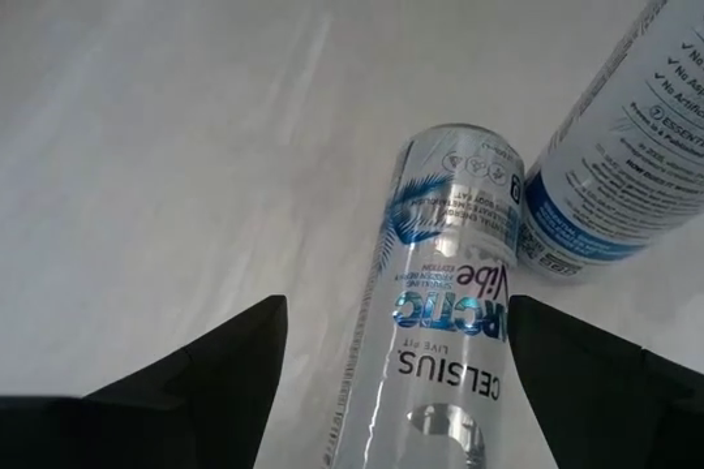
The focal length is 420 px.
Relative to my gripper, is the can at 657,150 on the left or the right?
Answer: right
Quick check: fingertips to the can at 657,150, along the approach axis, how far?
Answer: approx. 0.020 m
Homework: in the wrist camera image, how far above or below the gripper axis is the can at 657,150?
Answer: 0.039 m up
